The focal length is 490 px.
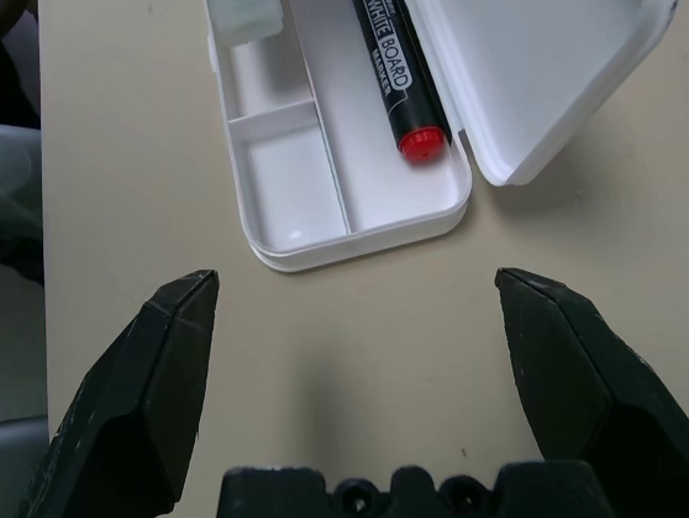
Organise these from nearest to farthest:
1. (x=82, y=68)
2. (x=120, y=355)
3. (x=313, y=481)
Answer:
(x=313, y=481) → (x=120, y=355) → (x=82, y=68)

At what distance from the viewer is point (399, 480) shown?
6.2cm

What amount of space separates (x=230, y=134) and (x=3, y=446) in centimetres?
26.5

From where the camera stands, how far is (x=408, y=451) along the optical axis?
160mm

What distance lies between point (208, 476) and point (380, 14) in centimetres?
18.7

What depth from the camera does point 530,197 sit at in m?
0.186

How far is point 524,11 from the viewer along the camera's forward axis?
144 millimetres

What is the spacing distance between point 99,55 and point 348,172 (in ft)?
0.467

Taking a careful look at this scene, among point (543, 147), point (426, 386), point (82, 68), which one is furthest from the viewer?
point (82, 68)

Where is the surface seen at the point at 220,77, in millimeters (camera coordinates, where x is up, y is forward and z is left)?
(78, 206, 53)

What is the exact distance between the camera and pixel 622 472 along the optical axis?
0.262 feet

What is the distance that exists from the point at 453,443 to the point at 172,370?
10.7cm

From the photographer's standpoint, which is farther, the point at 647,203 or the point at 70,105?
the point at 70,105

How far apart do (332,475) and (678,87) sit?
7.69 inches

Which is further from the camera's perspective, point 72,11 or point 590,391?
point 72,11

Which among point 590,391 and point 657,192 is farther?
point 657,192

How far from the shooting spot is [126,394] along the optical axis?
7.5cm

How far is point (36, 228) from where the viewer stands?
377mm

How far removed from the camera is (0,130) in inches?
14.49

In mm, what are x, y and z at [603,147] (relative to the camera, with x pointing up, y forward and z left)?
(43, 190, -99)

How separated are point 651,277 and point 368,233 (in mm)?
98

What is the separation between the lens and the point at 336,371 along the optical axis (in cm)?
17.1

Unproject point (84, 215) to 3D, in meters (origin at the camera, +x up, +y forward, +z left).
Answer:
(0.018, 0.201, 0.110)
